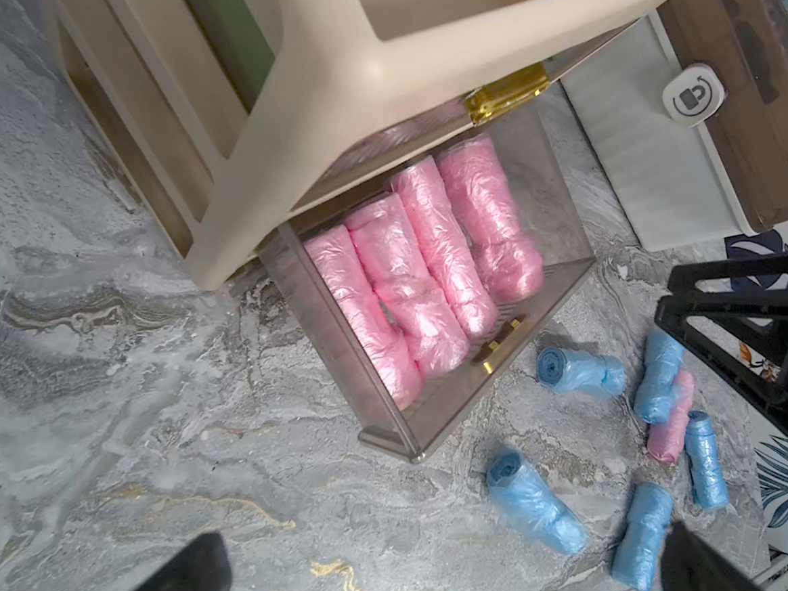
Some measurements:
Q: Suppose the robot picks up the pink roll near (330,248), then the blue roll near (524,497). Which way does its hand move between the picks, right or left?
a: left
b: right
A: b
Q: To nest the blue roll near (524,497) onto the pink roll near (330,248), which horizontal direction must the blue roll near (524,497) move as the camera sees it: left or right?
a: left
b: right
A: a
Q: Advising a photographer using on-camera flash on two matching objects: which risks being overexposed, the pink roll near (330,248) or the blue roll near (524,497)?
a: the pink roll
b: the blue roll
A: a
